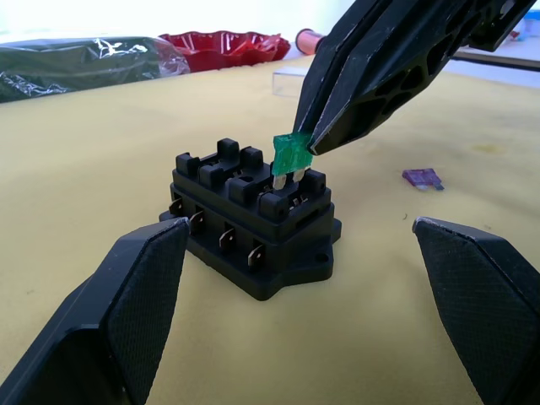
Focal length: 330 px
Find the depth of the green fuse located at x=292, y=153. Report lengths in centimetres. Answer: ~11.0 cm
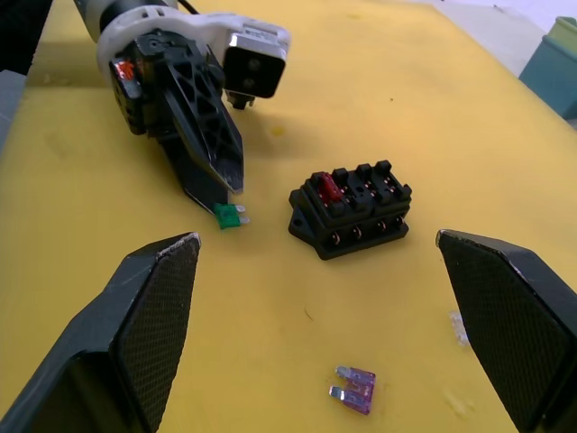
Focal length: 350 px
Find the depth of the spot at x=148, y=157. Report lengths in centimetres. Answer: ~23.6 cm
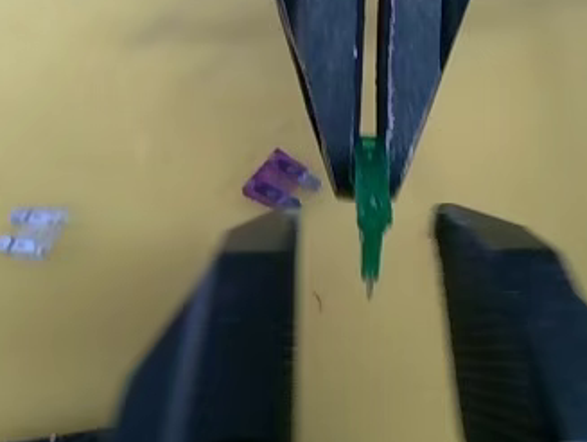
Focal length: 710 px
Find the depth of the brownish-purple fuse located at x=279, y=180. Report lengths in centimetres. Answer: ~22.1 cm
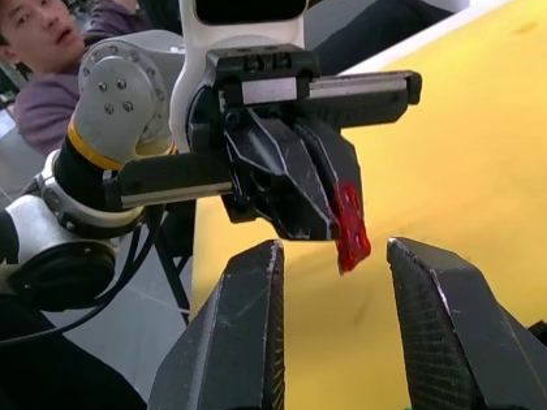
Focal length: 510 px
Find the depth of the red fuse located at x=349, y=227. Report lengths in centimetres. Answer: ~11.2 cm
